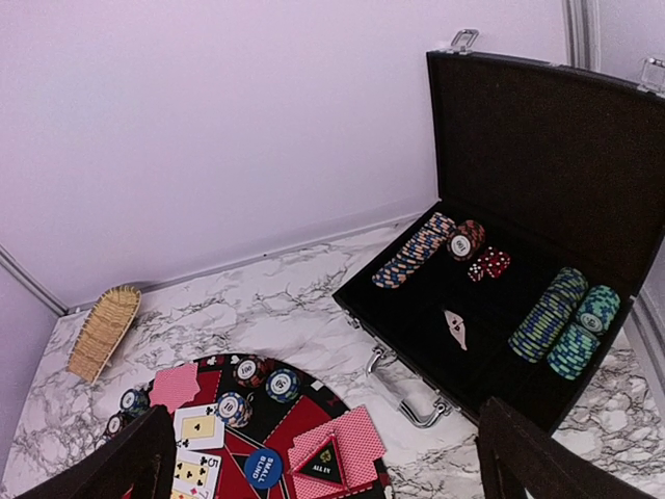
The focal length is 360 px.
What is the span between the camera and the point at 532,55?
357 millimetres

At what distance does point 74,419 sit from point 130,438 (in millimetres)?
650

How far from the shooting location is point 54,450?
1.501 feet

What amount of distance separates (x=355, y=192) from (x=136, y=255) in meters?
0.439

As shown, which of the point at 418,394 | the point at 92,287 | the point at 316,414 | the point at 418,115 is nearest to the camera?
the point at 418,394

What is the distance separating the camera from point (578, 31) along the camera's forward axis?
1.044 feet

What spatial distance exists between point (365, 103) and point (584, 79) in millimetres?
267

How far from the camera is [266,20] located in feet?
1.170

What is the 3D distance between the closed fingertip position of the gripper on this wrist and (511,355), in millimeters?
292

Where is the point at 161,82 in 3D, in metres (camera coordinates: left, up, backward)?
(0.216, 0.217, -0.409)

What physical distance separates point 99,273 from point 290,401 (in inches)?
21.73

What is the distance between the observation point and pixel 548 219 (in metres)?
0.348

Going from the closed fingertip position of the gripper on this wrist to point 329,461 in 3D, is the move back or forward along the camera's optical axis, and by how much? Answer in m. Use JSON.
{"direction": "forward", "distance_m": 0.235}

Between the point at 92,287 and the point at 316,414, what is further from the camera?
the point at 92,287

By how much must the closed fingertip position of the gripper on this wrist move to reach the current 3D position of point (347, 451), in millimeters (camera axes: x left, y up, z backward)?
(-23, -160, -237)

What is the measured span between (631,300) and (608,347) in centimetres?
6.4

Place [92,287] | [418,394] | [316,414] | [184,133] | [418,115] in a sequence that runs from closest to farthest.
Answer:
[418,394] < [316,414] < [418,115] < [184,133] < [92,287]

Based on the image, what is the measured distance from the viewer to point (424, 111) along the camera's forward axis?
1.410ft

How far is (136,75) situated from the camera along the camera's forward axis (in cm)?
39.8

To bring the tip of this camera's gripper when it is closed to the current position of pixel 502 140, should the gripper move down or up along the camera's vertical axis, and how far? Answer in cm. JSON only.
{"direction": "up", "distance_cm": 16.6}

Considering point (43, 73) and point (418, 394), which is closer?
point (418, 394)

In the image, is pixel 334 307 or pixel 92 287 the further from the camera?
pixel 92 287

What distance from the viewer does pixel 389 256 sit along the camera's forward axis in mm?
461

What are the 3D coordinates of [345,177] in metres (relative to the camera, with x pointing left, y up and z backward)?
(-0.030, 0.099, -0.506)

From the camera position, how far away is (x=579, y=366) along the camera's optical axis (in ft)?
0.876

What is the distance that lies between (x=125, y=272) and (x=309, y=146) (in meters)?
0.485

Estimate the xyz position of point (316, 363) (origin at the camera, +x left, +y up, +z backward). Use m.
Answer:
(0.009, -0.143, -0.425)
